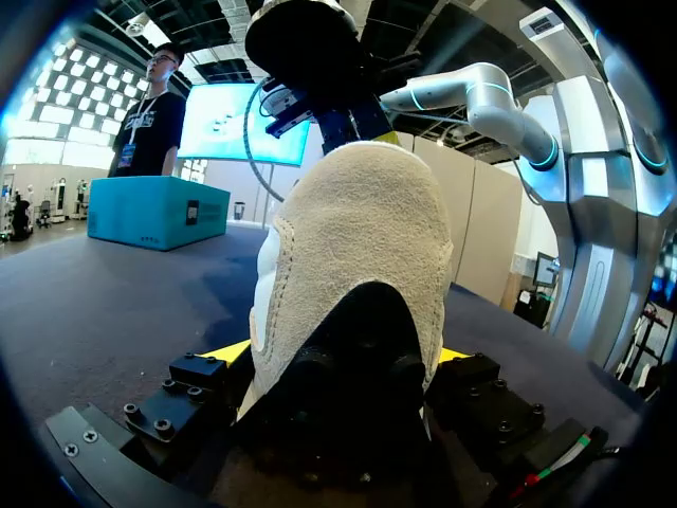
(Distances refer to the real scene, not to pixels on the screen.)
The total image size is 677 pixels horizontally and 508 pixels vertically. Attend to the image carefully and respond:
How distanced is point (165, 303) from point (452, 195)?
2.505 m

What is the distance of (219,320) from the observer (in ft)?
0.558

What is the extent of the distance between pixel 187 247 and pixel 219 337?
0.343 meters

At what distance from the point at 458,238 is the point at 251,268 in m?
2.390

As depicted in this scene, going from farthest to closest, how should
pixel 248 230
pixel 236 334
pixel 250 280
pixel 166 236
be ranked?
pixel 248 230 > pixel 166 236 > pixel 250 280 > pixel 236 334

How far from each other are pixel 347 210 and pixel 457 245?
8.303ft

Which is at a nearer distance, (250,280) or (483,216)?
(250,280)

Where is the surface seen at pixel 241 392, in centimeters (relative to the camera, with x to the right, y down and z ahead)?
(-4.0, 5.6, 7.6)

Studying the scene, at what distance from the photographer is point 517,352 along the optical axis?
171 millimetres

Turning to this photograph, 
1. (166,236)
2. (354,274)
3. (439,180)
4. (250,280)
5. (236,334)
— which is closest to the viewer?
(354,274)

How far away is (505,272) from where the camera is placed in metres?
2.268

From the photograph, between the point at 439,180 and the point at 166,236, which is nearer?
the point at 166,236

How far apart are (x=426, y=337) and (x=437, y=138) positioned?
569.2cm

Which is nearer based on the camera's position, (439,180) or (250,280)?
(250,280)

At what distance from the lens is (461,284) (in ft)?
7.595

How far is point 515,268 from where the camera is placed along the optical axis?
2.192m

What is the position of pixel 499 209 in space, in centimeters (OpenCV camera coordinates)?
(194.7, -59.8, 211.0)

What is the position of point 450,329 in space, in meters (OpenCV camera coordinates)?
(0.133, 0.083, 0.229)

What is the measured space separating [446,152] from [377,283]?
2563 millimetres

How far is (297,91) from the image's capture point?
13.5cm

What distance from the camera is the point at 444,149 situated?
201.6cm

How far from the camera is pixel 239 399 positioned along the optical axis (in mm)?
72

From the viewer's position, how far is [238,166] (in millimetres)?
2114
